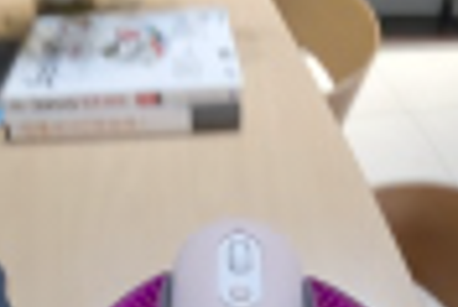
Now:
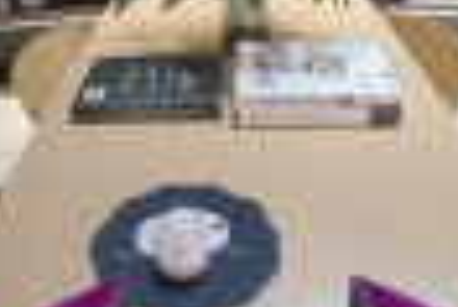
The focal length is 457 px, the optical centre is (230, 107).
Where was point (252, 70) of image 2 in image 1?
[37, 59]
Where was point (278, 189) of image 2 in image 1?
[34, 241]
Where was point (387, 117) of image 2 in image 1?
[219, 119]
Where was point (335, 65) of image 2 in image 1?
[154, 44]
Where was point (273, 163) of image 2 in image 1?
[38, 199]
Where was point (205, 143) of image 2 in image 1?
out of view
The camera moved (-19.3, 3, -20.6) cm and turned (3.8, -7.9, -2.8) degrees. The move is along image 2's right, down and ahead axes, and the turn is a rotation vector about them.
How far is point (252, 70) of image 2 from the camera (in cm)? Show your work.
In image 1: (37, 59)
Lens distortion: too large to triangulate
Depth by eye ≈ 75.1 cm
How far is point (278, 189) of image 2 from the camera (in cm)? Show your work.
In image 1: (34, 241)
Lens distortion: too large to triangulate
Depth by eye ≈ 58.7 cm
